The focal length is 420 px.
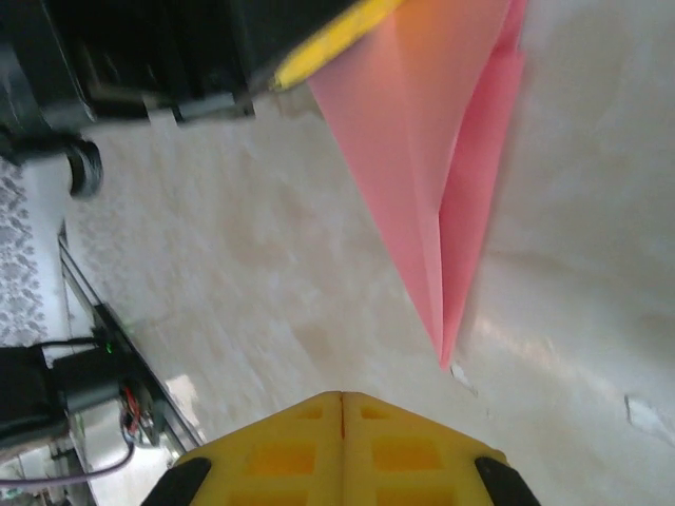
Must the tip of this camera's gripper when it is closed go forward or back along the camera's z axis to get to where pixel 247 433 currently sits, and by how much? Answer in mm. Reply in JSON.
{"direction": "back", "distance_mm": 22}

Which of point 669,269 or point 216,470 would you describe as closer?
point 216,470

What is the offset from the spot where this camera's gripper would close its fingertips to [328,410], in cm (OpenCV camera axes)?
(-0.2, -0.6, -1.3)

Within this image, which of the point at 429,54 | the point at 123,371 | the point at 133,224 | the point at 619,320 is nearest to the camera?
the point at 619,320

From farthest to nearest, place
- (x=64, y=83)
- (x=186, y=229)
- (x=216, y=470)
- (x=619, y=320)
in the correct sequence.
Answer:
(x=186, y=229) > (x=619, y=320) > (x=64, y=83) > (x=216, y=470)

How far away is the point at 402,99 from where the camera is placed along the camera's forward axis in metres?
0.138

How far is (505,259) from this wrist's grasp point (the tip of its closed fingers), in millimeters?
66

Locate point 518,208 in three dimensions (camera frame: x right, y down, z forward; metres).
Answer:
(0.051, -0.014, 0.117)

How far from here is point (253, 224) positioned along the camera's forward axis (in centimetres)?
22.0

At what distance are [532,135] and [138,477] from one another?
1.989 feet

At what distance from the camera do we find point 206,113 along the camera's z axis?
0.112 metres

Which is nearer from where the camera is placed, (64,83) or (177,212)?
(64,83)

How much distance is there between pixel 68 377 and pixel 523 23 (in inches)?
18.44

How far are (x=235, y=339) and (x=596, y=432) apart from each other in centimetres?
19.9

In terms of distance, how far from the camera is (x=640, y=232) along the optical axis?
0.316ft

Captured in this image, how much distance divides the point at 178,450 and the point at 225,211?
0.266 m

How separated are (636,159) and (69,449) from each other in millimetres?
1425

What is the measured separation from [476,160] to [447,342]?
0.198 ft

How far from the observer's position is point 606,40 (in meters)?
0.095

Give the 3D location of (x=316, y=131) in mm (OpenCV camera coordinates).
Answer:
(-9, -53, 172)

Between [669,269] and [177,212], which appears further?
[177,212]

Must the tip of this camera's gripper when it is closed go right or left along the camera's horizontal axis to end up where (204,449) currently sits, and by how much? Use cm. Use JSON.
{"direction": "left", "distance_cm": 2.2}

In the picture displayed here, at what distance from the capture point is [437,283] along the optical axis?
0.460ft

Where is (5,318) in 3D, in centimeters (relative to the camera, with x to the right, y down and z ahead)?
(-51.8, 9.6, 64.0)

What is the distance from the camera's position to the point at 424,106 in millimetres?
132

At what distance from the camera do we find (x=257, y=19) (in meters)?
0.098

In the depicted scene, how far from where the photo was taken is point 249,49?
0.100m
